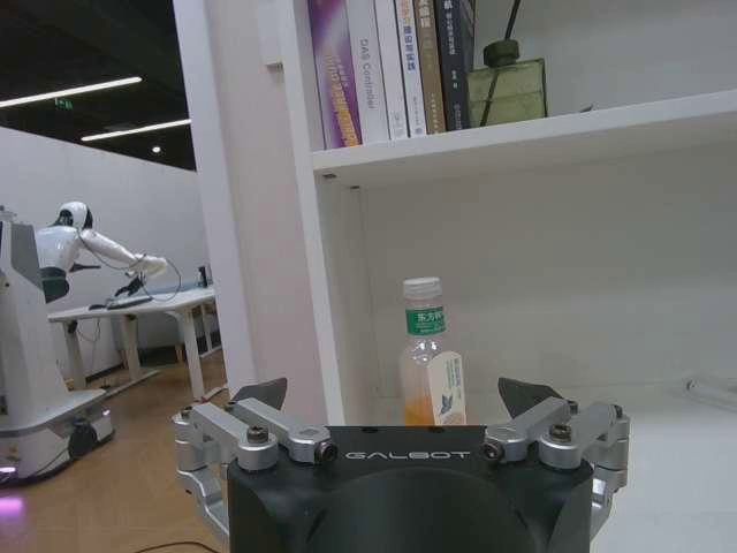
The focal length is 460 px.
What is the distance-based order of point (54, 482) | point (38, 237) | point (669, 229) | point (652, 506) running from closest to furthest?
point (652, 506) → point (669, 229) → point (54, 482) → point (38, 237)

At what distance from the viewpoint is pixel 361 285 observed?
639 millimetres

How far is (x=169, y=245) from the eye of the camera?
5.12 meters

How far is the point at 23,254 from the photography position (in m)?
2.26

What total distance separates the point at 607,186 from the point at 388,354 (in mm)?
399

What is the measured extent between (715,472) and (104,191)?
498.3 cm

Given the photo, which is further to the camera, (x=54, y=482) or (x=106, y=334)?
(x=106, y=334)

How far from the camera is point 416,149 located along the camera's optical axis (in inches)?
17.21

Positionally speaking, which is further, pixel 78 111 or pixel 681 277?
pixel 78 111

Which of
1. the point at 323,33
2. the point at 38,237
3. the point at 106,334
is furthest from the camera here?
the point at 106,334

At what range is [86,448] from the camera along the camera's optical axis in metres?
2.46

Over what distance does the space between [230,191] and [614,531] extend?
2.161 feet

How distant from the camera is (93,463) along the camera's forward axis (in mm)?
2369

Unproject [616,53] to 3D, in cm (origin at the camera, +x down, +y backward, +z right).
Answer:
(-31.2, -61.0, 33.6)

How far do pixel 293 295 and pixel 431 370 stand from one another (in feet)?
1.12

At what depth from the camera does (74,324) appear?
3.21m

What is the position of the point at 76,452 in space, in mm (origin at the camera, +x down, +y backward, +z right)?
(893, -2388, -1551)

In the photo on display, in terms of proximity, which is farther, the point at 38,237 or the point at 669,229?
the point at 38,237

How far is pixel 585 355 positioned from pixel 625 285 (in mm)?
116

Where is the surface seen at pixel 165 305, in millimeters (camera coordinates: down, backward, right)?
(147, -2983, -1346)

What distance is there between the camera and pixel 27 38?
5343 mm

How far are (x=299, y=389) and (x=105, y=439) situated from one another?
245.8 cm

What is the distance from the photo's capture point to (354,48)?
1.618 ft
